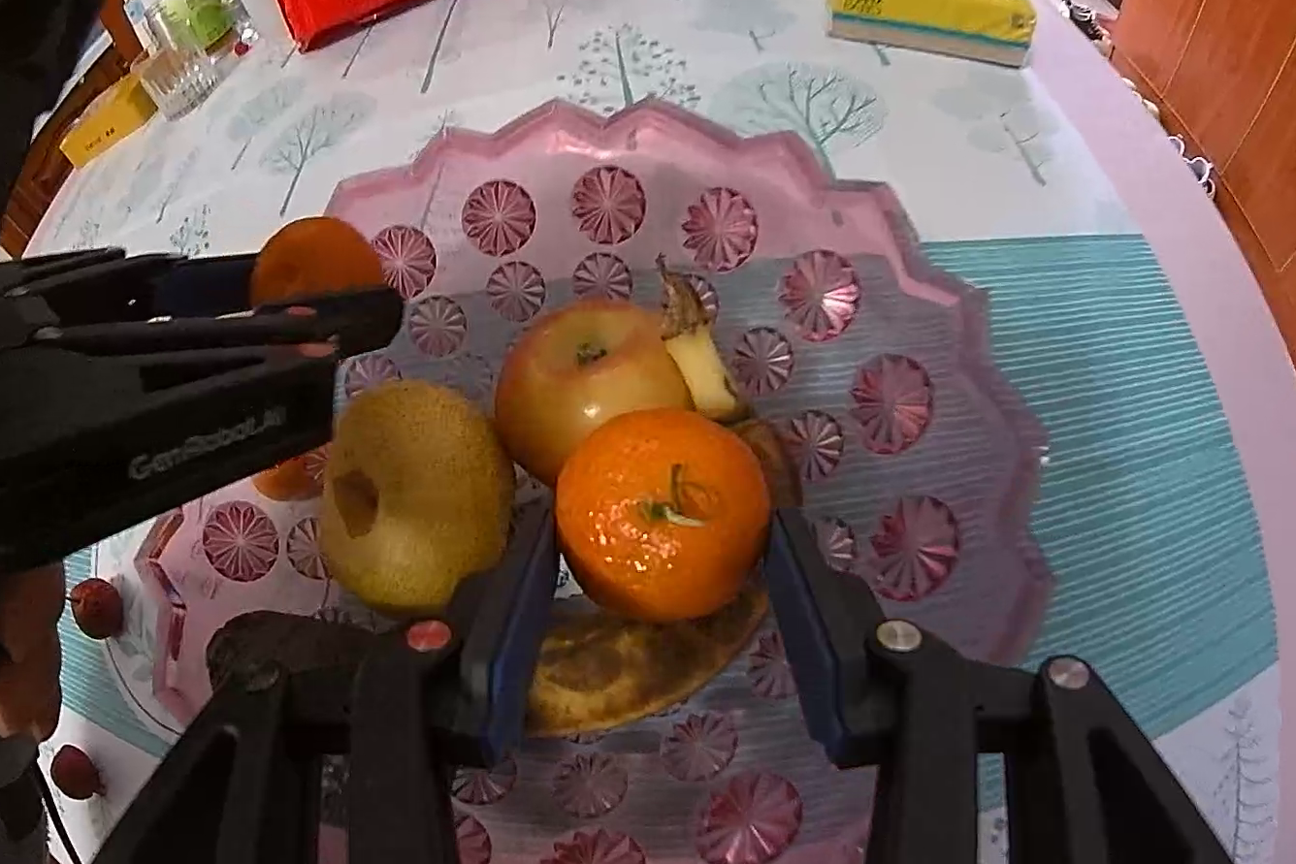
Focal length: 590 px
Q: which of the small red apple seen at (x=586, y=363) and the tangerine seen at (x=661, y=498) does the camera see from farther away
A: small red apple
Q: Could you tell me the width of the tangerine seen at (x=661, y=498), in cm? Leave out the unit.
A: 4.1
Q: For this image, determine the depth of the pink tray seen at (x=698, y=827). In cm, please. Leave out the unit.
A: 11.7
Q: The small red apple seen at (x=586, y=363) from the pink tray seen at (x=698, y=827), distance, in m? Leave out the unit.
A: 0.129
